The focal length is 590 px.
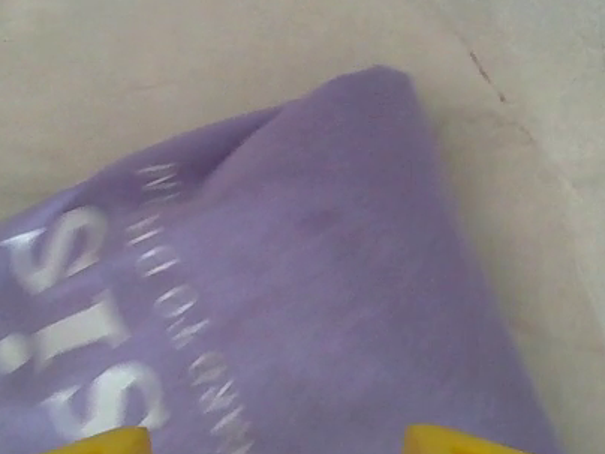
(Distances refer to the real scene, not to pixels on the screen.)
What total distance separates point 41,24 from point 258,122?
9.7 cm

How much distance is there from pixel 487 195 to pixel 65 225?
126 millimetres

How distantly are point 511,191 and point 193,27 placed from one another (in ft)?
0.365

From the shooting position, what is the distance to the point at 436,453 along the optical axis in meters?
0.080

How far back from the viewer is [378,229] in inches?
6.15

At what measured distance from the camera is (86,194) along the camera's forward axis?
6.74 inches

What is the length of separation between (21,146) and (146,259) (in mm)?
84

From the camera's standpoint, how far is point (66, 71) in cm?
20.1

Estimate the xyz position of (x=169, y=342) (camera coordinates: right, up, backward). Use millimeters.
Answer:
(-37, -33, -163)

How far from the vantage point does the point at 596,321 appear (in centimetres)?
17.5

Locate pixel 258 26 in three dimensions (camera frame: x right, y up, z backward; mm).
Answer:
(-14, 63, -186)

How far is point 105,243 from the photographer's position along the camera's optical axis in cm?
16.7

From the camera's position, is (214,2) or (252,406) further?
(214,2)

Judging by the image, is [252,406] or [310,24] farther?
[310,24]

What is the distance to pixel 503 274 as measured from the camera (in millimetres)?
179

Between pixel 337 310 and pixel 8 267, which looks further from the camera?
pixel 8 267

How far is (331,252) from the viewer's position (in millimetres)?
156

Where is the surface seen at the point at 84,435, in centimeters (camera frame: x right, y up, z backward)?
(-6.6, -6.3, -17.2)

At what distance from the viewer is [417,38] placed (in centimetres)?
17.6

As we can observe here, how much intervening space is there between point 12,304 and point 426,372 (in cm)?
12.6

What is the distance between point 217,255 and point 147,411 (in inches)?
2.00
